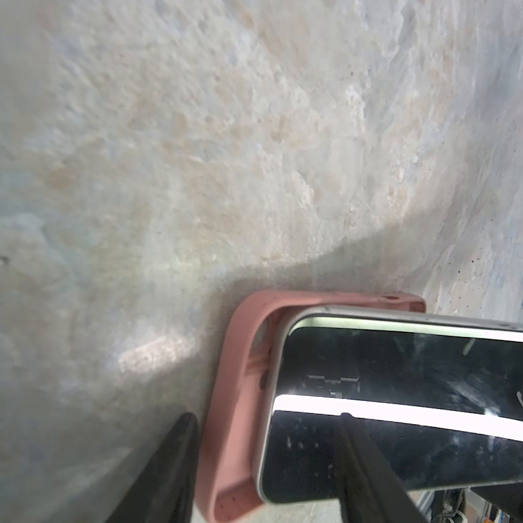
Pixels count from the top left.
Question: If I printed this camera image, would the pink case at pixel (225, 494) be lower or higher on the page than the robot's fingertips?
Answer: lower

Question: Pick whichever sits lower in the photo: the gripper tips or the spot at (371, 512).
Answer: the spot at (371, 512)

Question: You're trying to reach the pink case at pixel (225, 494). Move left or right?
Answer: left

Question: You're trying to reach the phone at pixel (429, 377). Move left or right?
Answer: right

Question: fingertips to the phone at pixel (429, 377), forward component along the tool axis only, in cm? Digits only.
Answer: 2.6

